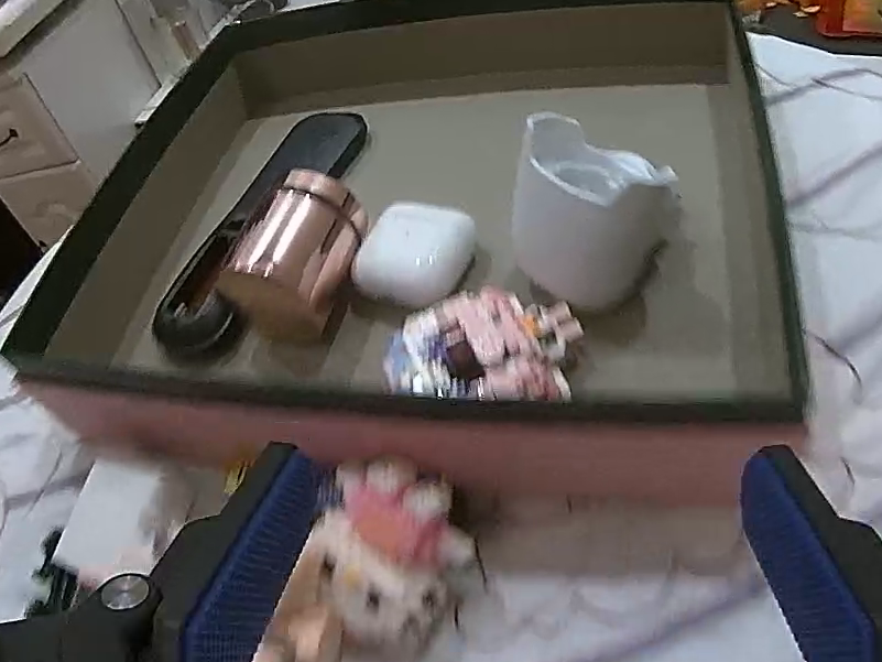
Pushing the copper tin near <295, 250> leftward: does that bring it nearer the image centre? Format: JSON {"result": "no"}
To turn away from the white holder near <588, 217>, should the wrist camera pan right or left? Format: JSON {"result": "left"}
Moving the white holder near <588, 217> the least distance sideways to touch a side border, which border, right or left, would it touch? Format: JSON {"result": "right"}
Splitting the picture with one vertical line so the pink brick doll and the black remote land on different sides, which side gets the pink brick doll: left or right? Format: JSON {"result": "right"}
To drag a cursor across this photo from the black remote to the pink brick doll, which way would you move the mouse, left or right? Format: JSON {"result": "right"}
